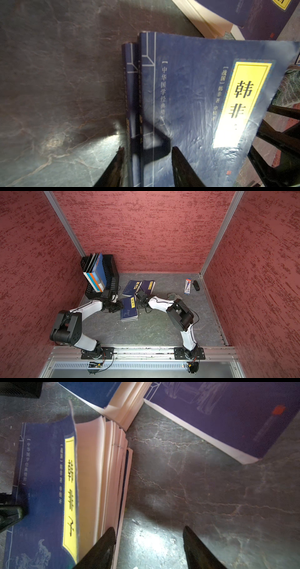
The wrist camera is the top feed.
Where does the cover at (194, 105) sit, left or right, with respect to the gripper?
Right
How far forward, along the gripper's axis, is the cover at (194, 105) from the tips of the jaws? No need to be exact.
2 centimetres
